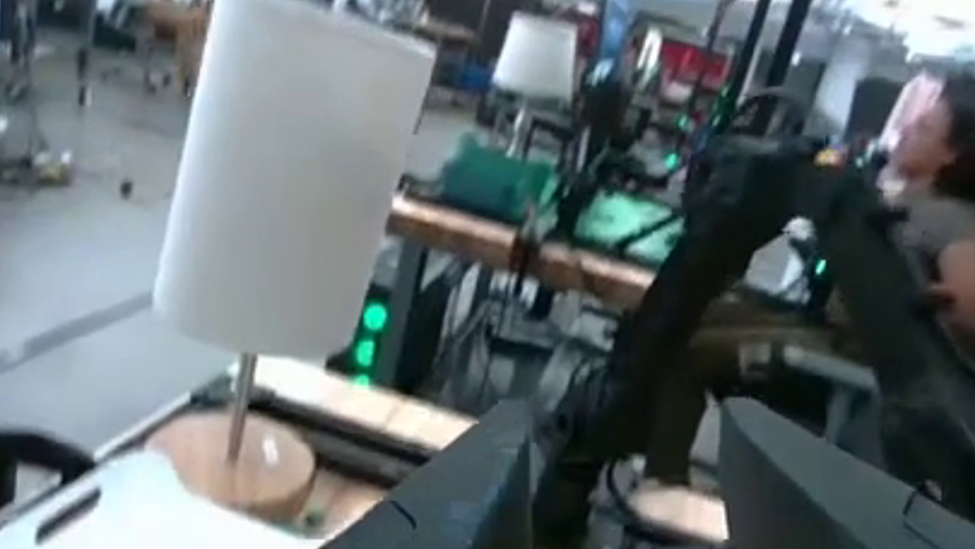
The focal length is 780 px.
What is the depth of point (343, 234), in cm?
57.7
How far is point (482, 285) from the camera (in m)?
3.051
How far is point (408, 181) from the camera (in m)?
1.985
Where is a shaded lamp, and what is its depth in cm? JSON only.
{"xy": [311, 80], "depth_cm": 51.3}
